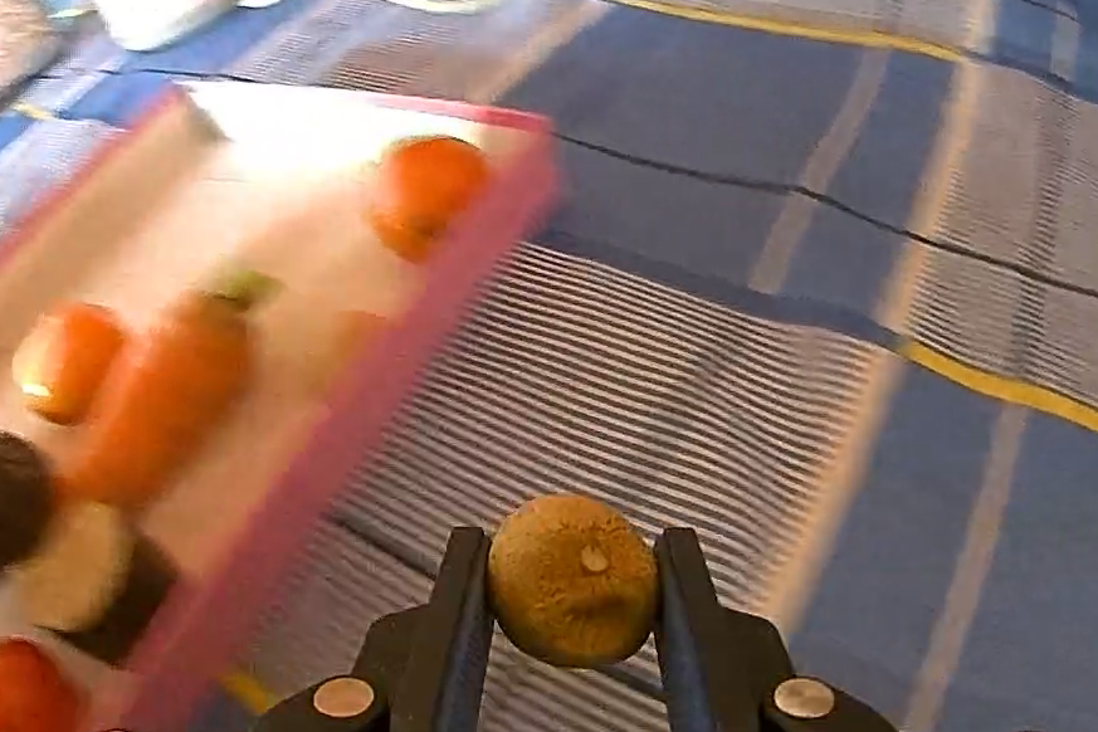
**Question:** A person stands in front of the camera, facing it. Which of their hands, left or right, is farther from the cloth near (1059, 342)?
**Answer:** right

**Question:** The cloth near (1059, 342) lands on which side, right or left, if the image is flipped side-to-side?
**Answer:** left

